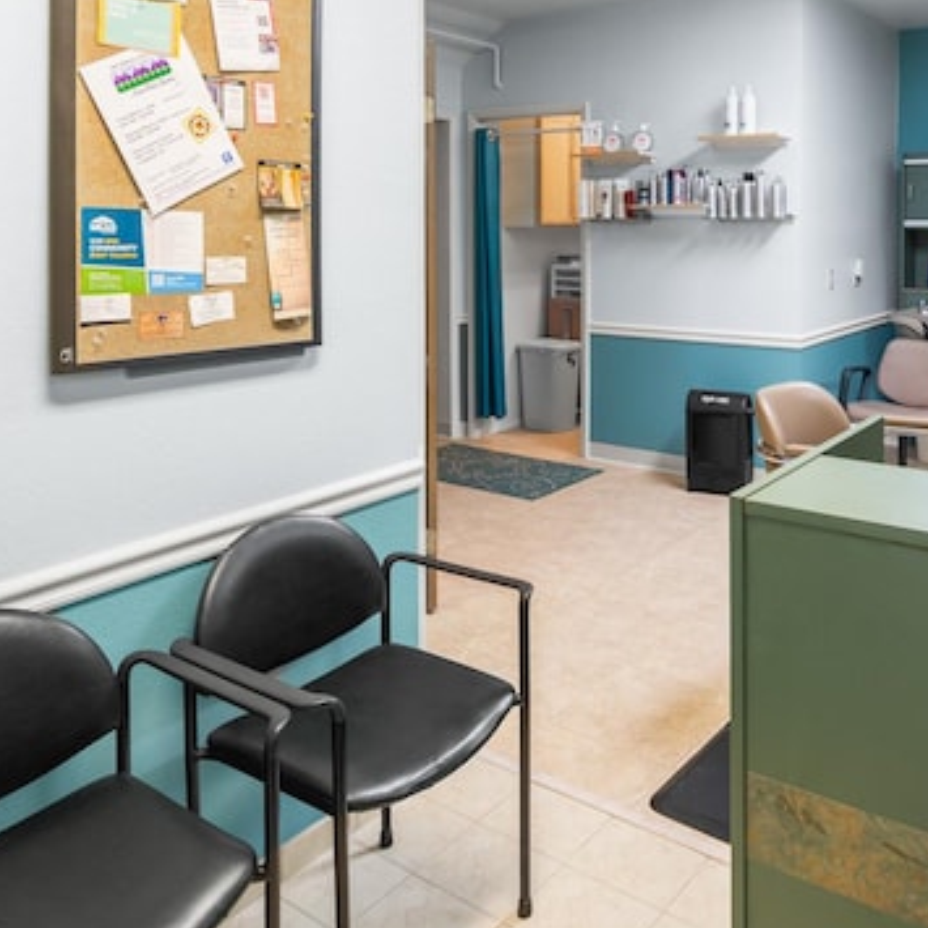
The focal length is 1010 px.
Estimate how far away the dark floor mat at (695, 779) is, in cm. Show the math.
Opposite edges: (728, 723), (728, 843)
Physical size ≈ 30.5 cm
Apparent size = 843 − 723 = 120 px
Depth = focal length × physical size / apparent size = 1010 × 30.5 / 120 = 256.7 cm
